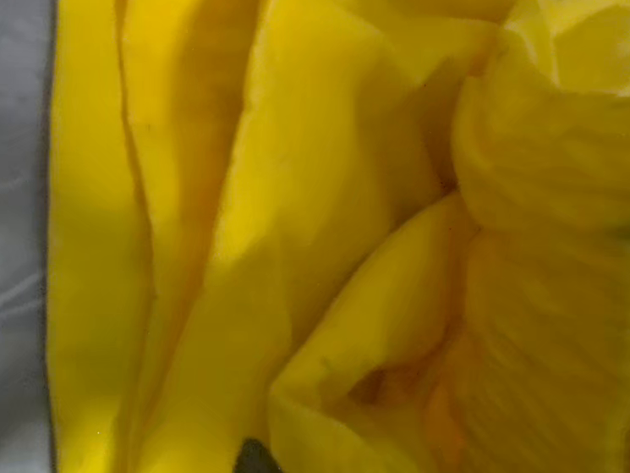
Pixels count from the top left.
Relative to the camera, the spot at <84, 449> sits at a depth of 10.8 cm.
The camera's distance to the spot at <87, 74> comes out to 9.7 cm.
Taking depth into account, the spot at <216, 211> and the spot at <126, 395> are 3.9 cm apart.
